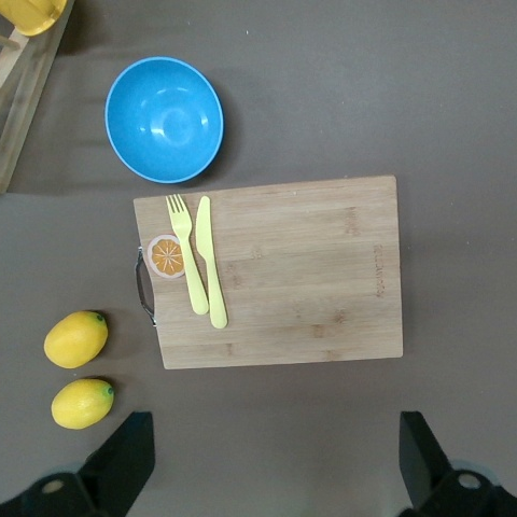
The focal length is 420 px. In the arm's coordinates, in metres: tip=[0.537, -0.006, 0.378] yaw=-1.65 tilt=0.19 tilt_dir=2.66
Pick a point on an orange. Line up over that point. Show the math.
Orange: pixel (165, 259)
Spot straight below the gripper: (317, 234)
Error right in the picture ~ -0.198 m
Error up in the picture ~ -0.031 m
Picture right, in the arm's axes = (cos(yaw), sin(yaw)) = (cos(-1.65), sin(-1.65)) = (-0.079, -0.997)
Picture up, in the arm's axes = (-sin(yaw), cos(yaw)) = (0.997, -0.079)
Move = error right * picture right + error up * picture up = -0.198 * (-0.079, -0.997) + (-0.031) * (0.997, -0.079) = (-0.015, 0.200) m
Goal = tip + move = (0.537, -0.006) + (-0.015, 0.200) = (0.522, 0.194) m
Distance to move = sqrt((-0.015)**2 + 0.200**2) = 0.201 m
Lined up already (within 0.02 m)? 0.201 >= 0.02, so no
